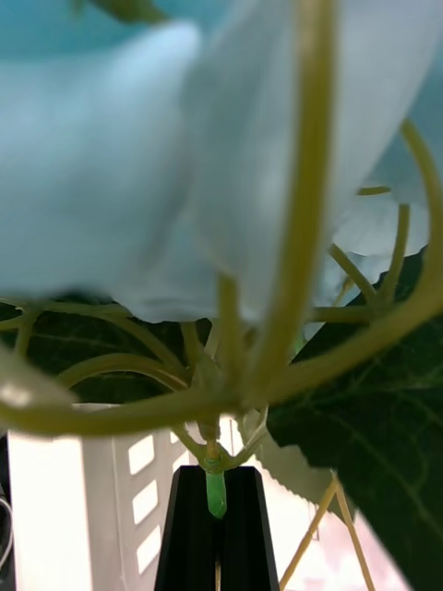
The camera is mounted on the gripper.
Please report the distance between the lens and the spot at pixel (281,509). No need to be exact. 230 mm.
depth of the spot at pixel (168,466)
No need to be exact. Depth: 212 mm.
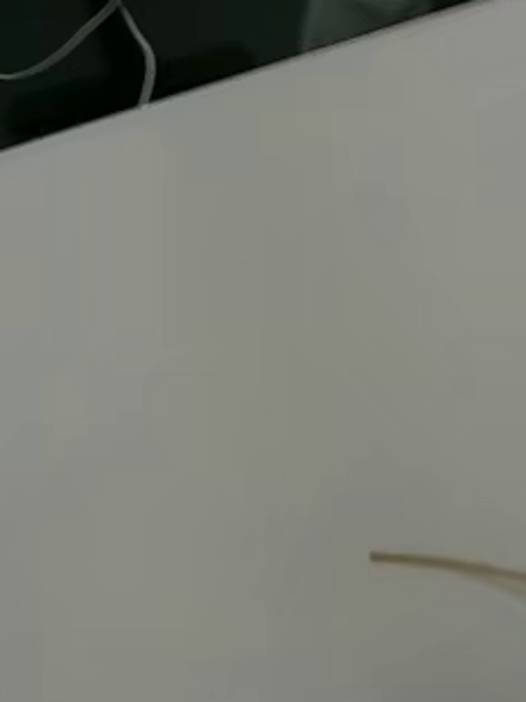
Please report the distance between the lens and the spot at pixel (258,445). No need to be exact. 408 mm.
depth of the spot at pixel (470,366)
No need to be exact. Depth: 422 mm.
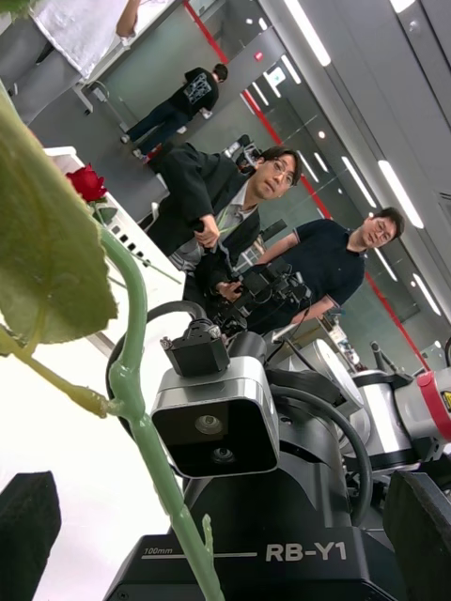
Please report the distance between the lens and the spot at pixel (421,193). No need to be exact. 4607 mm.
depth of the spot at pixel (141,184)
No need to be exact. Depth: 4580 mm.
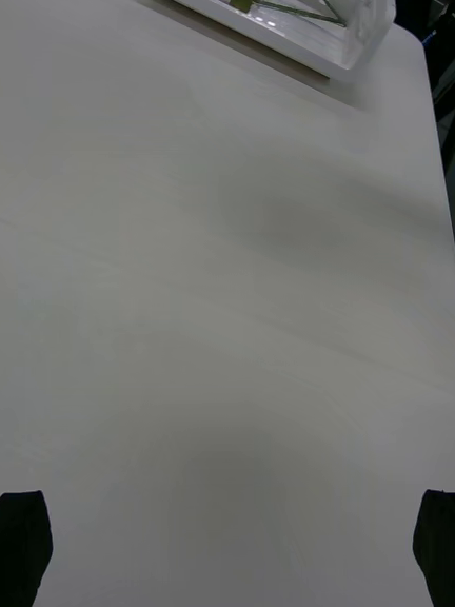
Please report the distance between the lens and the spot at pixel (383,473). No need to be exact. 341 mm.
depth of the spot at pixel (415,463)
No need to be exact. Depth: 356 mm.
